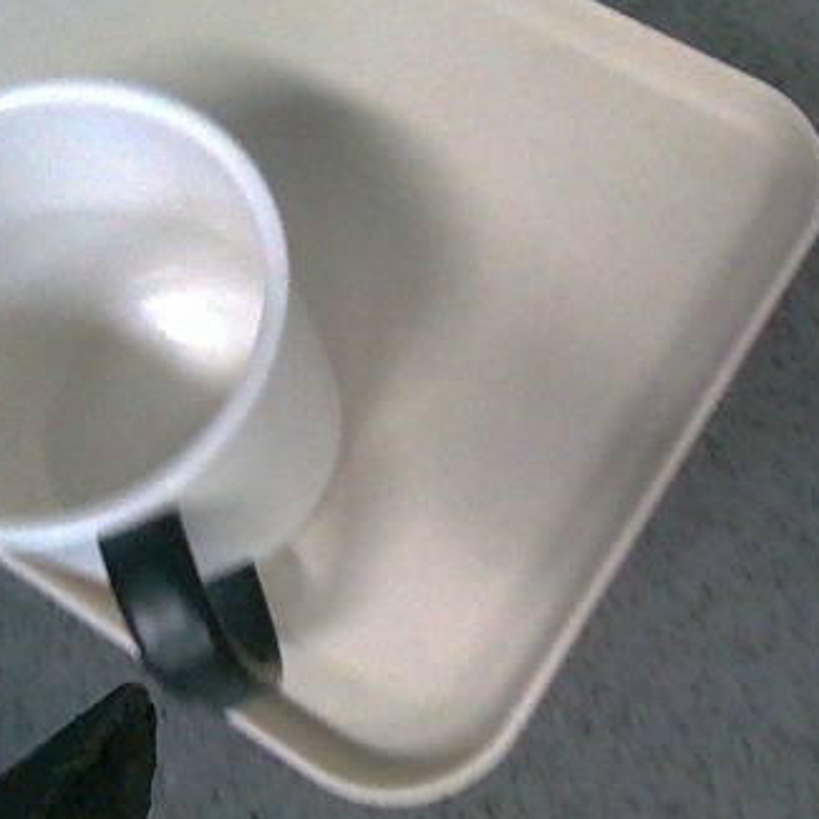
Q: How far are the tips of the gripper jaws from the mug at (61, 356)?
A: 215 mm.
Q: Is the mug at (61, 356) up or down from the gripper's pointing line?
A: Down.
